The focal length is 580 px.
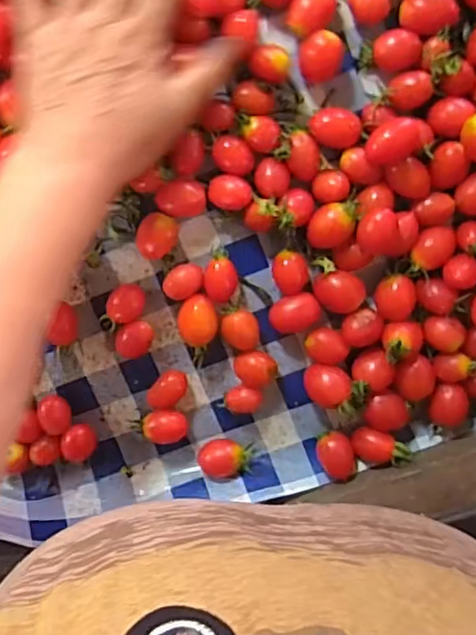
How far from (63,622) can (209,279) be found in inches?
8.91

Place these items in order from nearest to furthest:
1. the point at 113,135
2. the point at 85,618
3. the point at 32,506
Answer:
1. the point at 85,618
2. the point at 113,135
3. the point at 32,506

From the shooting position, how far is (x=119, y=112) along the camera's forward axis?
0.31 metres

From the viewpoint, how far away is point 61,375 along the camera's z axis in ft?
1.34

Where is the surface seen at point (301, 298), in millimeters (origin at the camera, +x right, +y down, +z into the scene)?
(41, -13, 384)

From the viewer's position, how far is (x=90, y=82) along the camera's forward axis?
0.31 meters

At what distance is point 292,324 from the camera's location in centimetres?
38.8

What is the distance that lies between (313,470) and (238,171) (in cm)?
20.9

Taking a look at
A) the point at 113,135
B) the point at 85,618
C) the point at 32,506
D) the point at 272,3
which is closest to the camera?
the point at 85,618

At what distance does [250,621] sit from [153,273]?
0.24m

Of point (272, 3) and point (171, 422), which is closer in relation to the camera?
point (272, 3)

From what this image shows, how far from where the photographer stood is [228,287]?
0.38m

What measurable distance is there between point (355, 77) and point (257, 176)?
0.09 meters

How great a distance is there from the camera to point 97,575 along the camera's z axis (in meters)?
0.21

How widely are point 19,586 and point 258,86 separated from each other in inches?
11.30

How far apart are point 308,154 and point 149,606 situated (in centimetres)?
26.4

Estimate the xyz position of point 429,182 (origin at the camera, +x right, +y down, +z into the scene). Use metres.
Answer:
(0.119, -0.084, 0.364)

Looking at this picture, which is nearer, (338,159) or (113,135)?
(113,135)

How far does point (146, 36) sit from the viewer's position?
313 mm

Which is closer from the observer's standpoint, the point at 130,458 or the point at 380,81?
the point at 380,81

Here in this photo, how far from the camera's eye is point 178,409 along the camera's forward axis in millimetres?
415

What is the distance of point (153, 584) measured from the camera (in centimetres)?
20.7

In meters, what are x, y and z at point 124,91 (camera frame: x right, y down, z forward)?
(-0.062, -0.123, 0.309)
